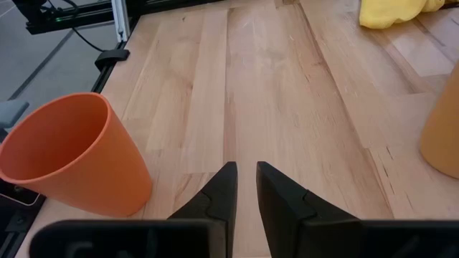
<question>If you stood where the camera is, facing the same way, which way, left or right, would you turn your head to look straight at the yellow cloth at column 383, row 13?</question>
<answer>Right.</answer>
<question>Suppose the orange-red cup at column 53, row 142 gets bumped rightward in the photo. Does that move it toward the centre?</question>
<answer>Yes.</answer>
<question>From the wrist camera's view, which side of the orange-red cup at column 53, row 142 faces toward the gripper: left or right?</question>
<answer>Right.</answer>
